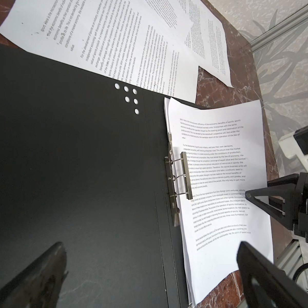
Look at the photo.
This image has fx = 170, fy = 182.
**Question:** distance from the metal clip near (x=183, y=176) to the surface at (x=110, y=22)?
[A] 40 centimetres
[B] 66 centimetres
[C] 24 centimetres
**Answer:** C

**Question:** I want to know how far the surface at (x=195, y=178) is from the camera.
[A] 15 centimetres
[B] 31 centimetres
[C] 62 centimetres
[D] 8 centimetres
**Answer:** B

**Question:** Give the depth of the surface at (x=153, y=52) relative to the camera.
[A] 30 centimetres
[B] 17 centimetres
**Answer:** A

